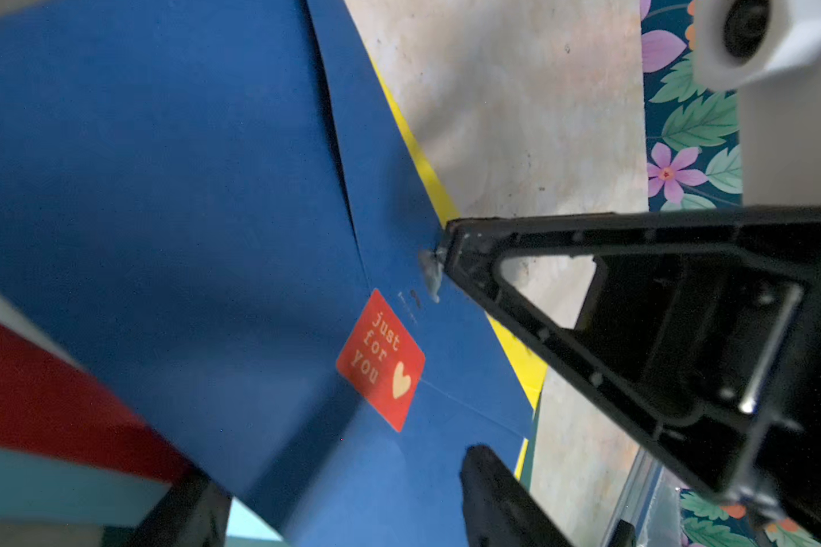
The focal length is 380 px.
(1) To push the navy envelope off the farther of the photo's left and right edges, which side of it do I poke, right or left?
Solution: left
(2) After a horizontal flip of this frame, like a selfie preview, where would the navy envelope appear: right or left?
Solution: right
